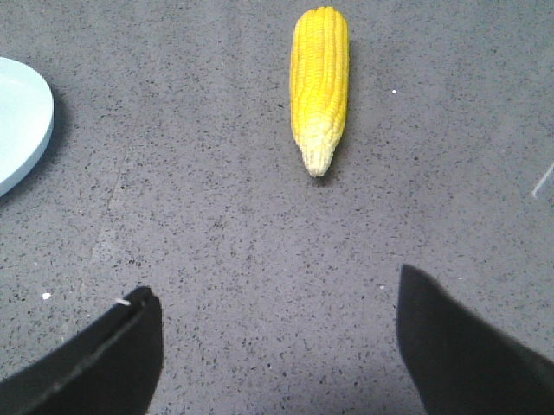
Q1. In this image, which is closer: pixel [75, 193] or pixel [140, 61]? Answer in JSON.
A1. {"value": "pixel [75, 193]"}

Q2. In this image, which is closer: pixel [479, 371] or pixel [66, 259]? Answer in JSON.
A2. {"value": "pixel [479, 371]"}

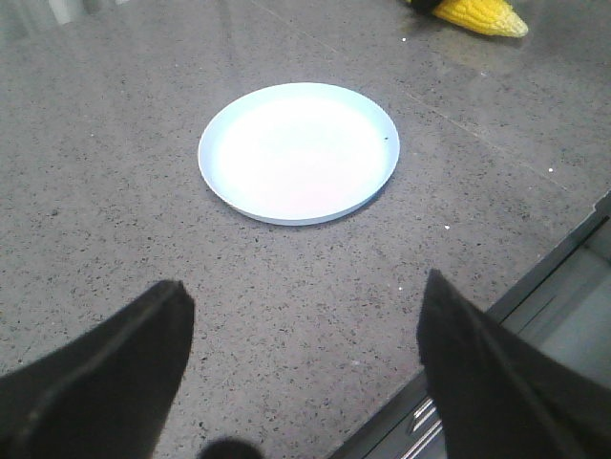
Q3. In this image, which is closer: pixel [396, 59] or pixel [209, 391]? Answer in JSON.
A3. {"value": "pixel [209, 391]"}

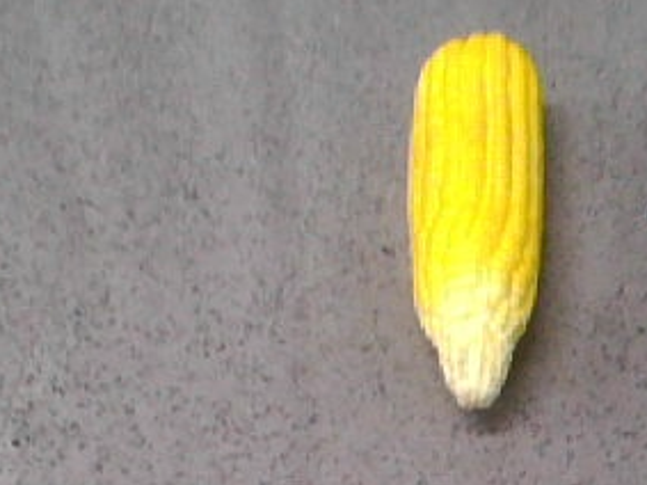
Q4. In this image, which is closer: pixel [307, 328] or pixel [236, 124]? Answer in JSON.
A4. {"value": "pixel [307, 328]"}

